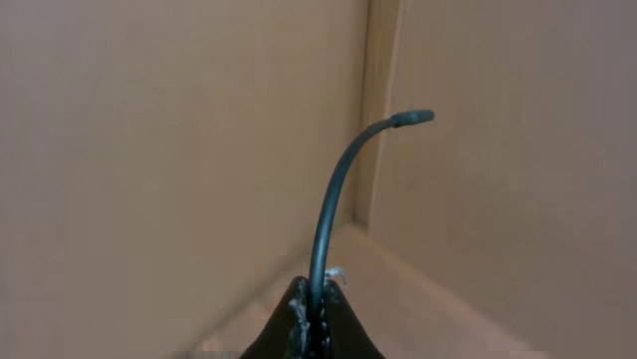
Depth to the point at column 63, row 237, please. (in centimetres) around 33.5 cm
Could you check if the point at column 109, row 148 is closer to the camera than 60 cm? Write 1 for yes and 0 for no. 1
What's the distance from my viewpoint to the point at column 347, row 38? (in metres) around 0.521 m
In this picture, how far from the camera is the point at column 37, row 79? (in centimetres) around 26.1 cm
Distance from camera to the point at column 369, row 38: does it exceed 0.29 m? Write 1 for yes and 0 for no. 1
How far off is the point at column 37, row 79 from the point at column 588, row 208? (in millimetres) around 590 mm
